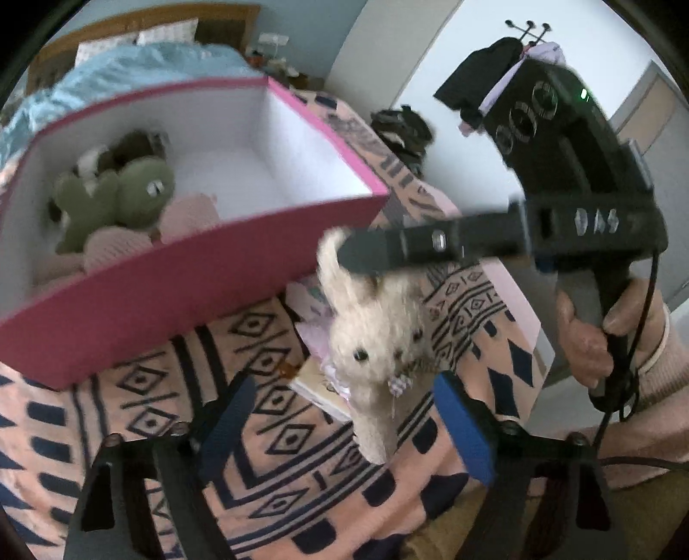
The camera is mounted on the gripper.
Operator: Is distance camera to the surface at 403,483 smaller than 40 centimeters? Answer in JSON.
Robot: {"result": true}
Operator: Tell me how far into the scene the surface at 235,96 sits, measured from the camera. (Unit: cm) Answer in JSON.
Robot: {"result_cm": 22.3}
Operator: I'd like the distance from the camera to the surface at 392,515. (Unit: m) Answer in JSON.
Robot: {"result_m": 0.161}
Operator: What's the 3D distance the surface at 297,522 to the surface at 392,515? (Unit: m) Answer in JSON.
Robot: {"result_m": 0.077}
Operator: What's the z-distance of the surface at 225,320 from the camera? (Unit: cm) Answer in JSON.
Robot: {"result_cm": 19.6}
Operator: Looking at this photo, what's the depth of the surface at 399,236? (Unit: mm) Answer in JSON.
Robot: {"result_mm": 82}
